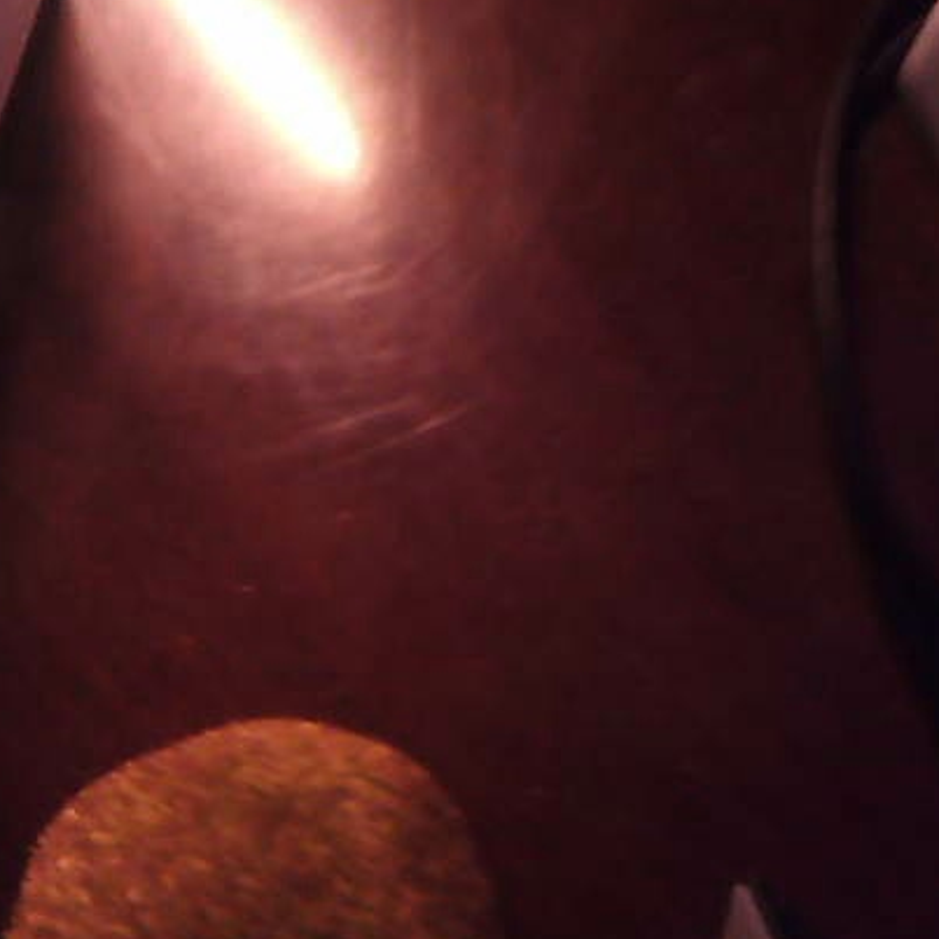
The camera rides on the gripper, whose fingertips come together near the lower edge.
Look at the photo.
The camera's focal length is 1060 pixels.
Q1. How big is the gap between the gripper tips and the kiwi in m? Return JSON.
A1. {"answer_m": 0.018}

